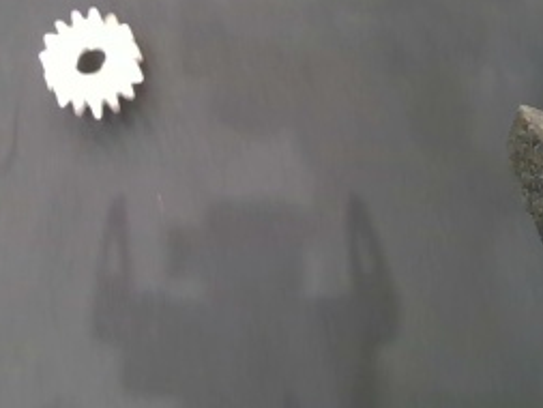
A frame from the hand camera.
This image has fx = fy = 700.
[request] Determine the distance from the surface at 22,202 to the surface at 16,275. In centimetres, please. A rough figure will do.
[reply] ~3 centimetres
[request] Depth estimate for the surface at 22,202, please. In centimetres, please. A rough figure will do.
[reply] It's roughly 31 centimetres from the lens.
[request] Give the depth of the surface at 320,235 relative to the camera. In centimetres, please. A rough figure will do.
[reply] Maybe 32 centimetres.
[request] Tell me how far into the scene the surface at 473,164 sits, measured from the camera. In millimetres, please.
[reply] It's 321 millimetres away.
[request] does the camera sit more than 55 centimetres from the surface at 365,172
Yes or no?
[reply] No
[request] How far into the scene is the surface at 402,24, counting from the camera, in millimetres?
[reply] 319 millimetres, roughly.
